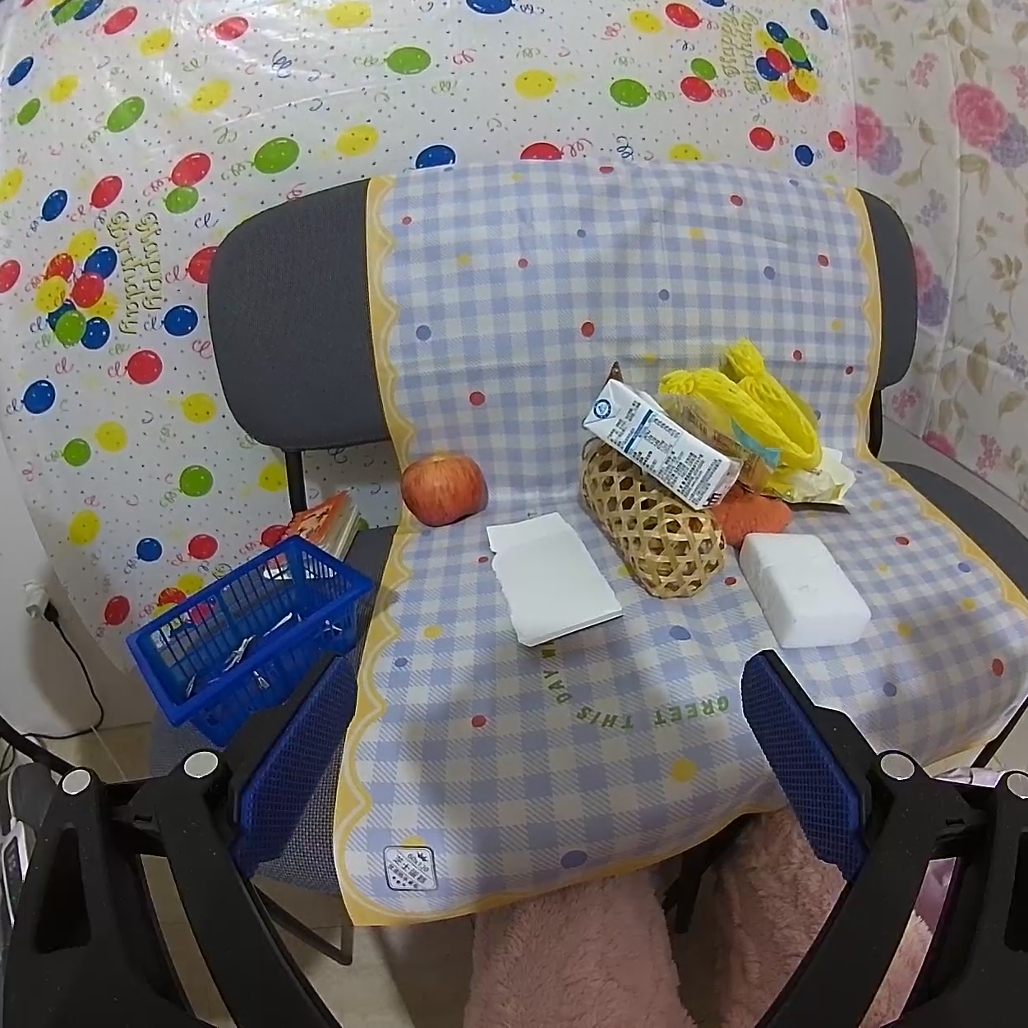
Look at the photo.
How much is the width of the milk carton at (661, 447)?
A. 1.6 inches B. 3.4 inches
A
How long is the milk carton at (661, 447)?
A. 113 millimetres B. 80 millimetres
A
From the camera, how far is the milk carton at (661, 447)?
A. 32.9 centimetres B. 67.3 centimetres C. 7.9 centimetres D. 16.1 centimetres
A
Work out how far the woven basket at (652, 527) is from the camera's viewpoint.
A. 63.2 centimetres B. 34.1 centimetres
B
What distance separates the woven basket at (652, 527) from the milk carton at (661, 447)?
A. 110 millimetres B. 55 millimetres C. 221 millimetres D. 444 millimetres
B
